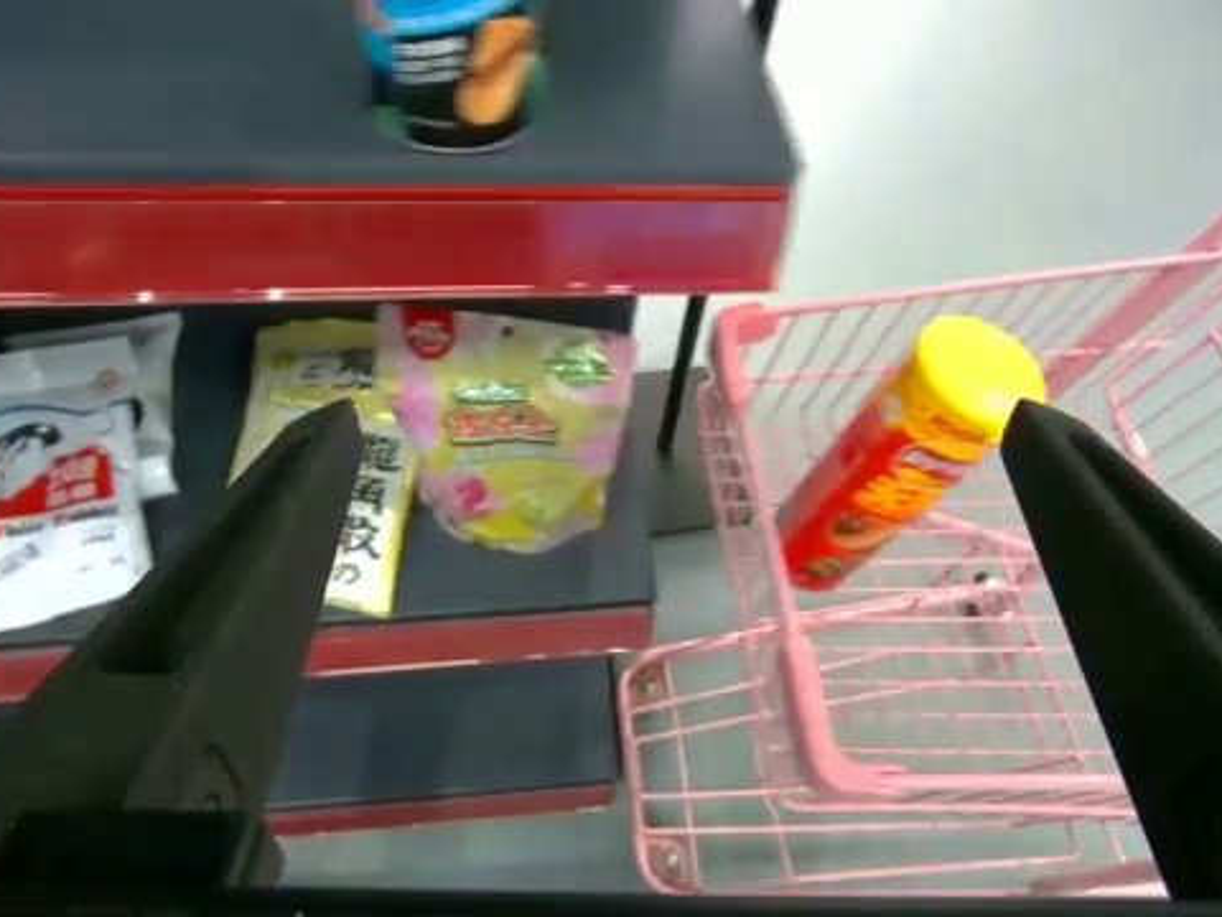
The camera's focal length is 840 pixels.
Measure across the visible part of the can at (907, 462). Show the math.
Actual size ≈ 6.7 cm
Endpoints: (859, 412), (940, 496)
Size in the image = √((940 − 859)² + (496 − 412)²) = 117 px
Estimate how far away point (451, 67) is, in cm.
25.8
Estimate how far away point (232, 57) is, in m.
0.307
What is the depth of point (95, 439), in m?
0.634
